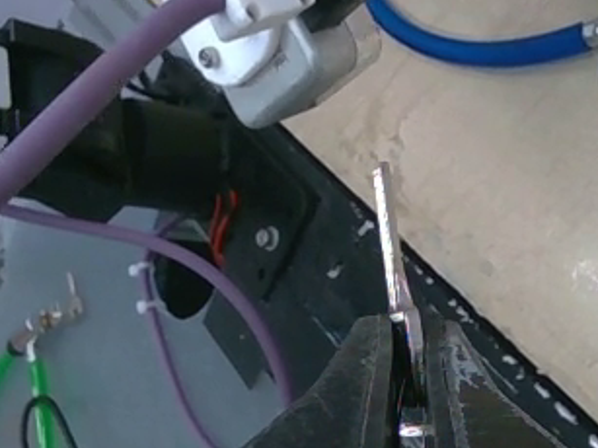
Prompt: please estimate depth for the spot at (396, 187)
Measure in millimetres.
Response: 420 millimetres.

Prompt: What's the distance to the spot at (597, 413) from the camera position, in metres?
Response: 0.319 metres.

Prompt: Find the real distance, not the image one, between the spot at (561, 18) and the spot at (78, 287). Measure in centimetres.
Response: 45.2 centimetres.

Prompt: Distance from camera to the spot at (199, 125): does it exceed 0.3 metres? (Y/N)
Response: Y.

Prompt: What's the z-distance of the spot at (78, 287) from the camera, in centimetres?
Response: 67.7 centimetres.

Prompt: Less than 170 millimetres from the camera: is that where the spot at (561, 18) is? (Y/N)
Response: N.

